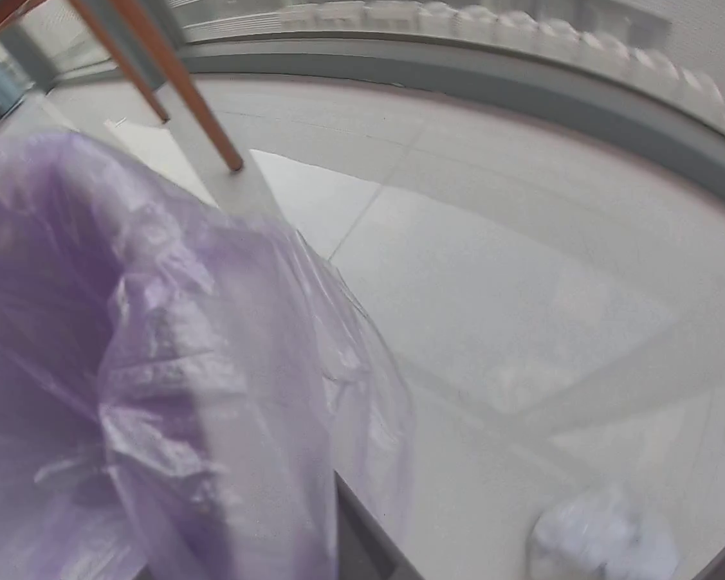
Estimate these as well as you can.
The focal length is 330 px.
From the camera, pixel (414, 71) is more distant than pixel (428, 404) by 17.4 centimetres.
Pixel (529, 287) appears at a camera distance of 34.6 centimetres.
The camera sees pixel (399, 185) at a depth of 43.3 centimetres.
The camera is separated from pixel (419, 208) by 41.3 centimetres.
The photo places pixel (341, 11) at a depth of 50.7 centimetres.
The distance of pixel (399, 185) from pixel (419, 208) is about 4.6 centimetres.
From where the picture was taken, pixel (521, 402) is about 29.8 centimetres away.
